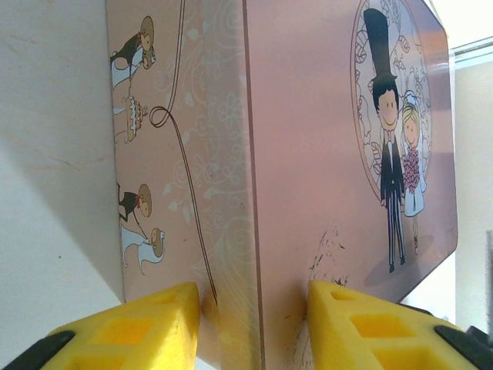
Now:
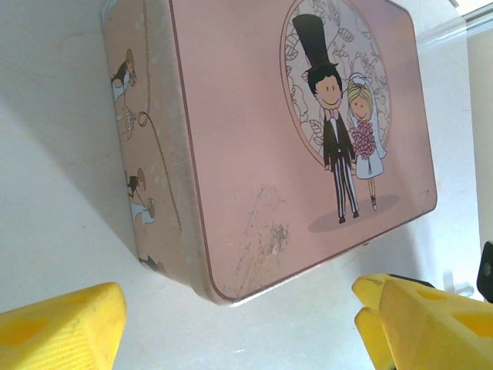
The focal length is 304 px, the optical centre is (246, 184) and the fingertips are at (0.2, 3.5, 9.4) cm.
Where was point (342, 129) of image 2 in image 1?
[396, 155]
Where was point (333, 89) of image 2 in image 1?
[392, 107]
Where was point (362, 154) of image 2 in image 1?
[409, 187]
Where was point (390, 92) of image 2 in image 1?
[432, 116]
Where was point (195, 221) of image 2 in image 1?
[249, 284]
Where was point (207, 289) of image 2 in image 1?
out of view
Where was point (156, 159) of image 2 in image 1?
[177, 177]
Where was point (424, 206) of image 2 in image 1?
[449, 247]
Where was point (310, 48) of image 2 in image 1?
[376, 53]
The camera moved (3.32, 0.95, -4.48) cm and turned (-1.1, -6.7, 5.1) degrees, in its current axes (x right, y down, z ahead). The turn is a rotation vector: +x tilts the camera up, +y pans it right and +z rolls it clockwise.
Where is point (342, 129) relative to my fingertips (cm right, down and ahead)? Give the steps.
In image 1: (396, 155)
Lens distortion: small
With the camera's turn undone = (396, 155) rotated by (1.1, 6.7, -5.1) degrees = (440, 131)
Parallax in x = 440 − 342 = 98 px
Pixels from centre = 440 − 246 = 194 px
Depth = (focal length × move right − pixels from centre × move ahead) / parallax = (304 × 3.32 − 194 × (-4.48)) / 98 = (1009.28 − (-869.12)) / 98 = 1878.4 / 98 = 19.2 cm
Right of the camera = (x − centre x) × depth / focal length = (342 − 246) × 19.2 / 304 = 6.1 cm
Down from the camera = (y − centre y) × depth / focal length = (129 − 184) × 19.2 / 304 = -3.5 cm
Offset = (right, down, depth) − fingertips = (6.1, -3.5, 19.2) − (0.2, 3.5, 9.4) = (5.9, -7.0, 9.8) cm
Between the fingers? no
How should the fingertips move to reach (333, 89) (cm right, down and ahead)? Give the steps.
In image 1: (392, 107)
Lens distortion: small
With the camera's turn undone = (392, 107) rotated by (1.1, 6.7, -5.1) degrees = (431, 80)
Parallax in x = 431 − 333 = 98 px
Pixels from centre = 431 − 246 = 185 px
Depth = (focal length × move right − pixels from centre × move ahead) / parallax = (304 × 3.32 − 185 × (-4.48)) / 98 = (1009.28 − (-828.8)) / 98 = 1838.08 / 98 = 18.8 cm
Right of the camera = (x − centre x) × depth / focal length = (333 − 246) × 18.8 / 304 = 5.4 cm
Down from the camera = (y − centre y) × depth / focal length = (89 − 184) × 18.8 / 304 = -5.9 cm
Offset = (right, down, depth) − fingertips = (5.4, -5.9, 18.8) − (0.2, 3.5, 9.4) = (5.2, -9.4, 9.4) cm
Between the fingers? no
